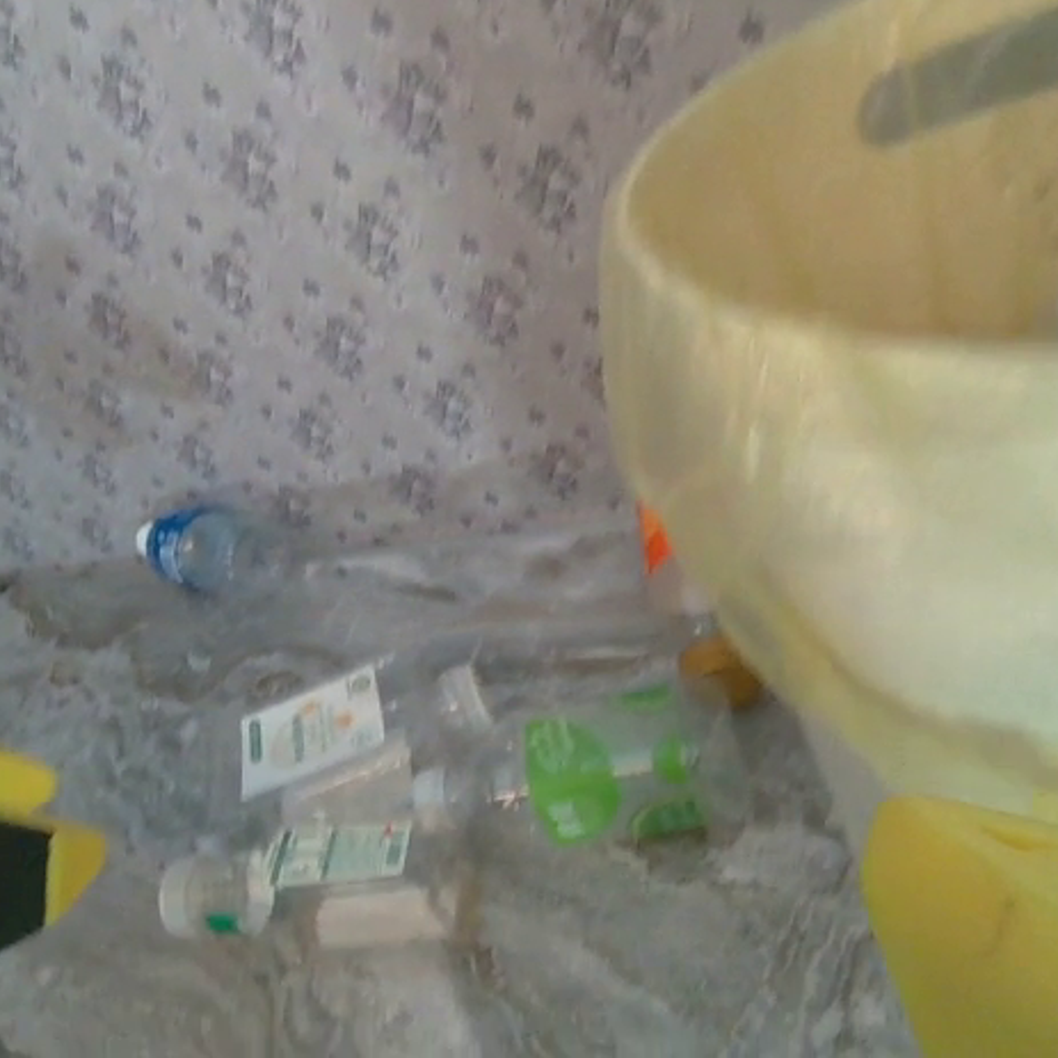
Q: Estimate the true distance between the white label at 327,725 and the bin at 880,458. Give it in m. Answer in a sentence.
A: Going straight from the white label at 327,725 to the bin at 880,458 covers 0.387 metres.
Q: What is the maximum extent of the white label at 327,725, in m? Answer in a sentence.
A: Measured along its longest side, the white label at 327,725 is about 0.087 metres.
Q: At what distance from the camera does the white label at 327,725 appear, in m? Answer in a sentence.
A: The distance between the camera and the white label at 327,725 comes out to 0.501 metres.
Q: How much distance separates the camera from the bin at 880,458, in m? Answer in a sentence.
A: In camera coordinates, the bin at 880,458 has a depth of 0.162 metres.
